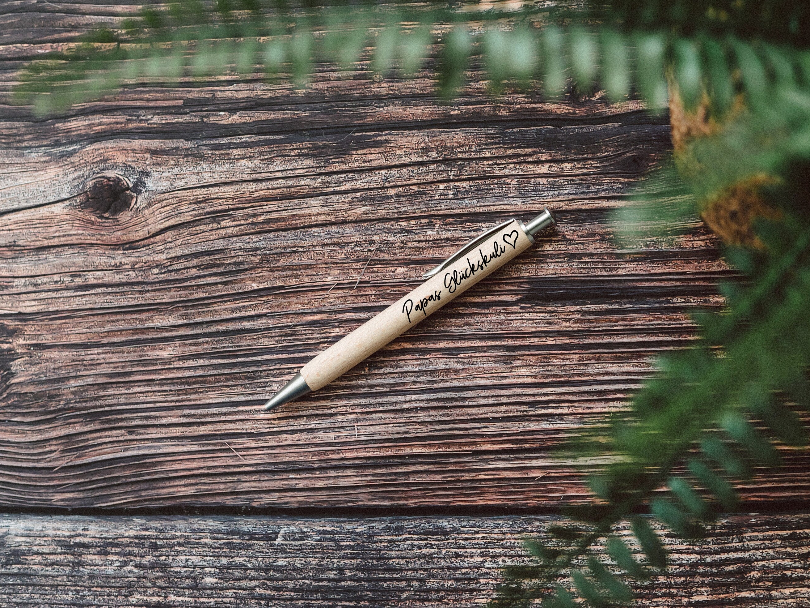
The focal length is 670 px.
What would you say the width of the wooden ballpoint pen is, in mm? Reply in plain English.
Approximately 10 millimetres.
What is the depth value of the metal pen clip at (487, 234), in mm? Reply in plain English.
Roughly 271 millimetres.
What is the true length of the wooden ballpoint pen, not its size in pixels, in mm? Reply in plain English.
It's 137 millimetres long.
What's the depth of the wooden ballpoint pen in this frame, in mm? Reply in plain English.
Roughly 265 millimetres from the viewpoint.
